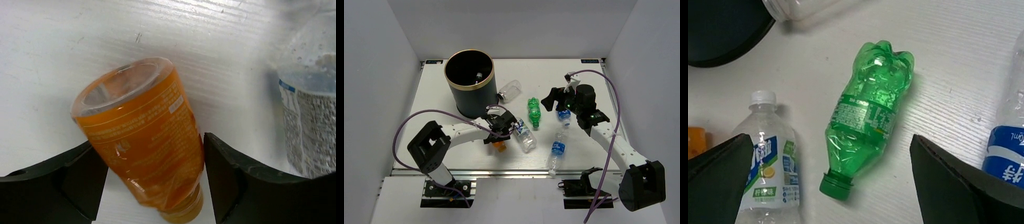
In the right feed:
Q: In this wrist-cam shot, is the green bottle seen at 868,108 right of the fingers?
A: yes
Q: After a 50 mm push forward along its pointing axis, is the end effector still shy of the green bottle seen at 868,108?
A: yes
